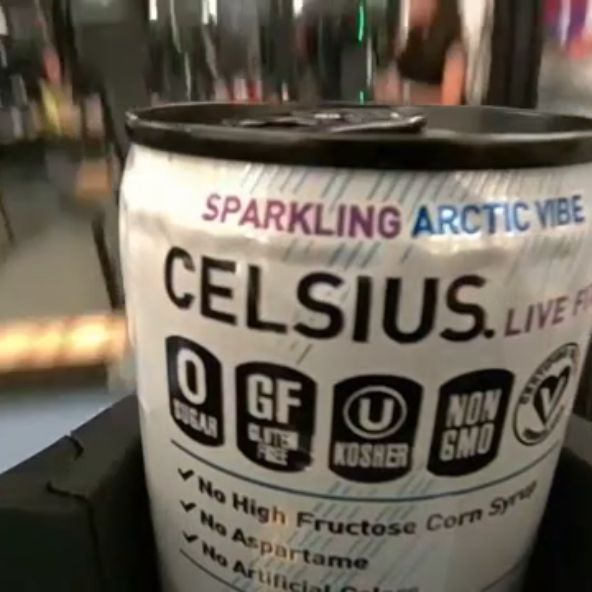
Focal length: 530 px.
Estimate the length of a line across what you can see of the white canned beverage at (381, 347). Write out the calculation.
Physical size: about 5.3 cm
Endpoints: (134, 347), (586, 347)
Apparent size = 586 - 134 = 452 px
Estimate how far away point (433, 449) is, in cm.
5.6
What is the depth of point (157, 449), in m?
0.067
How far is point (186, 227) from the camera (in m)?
0.054
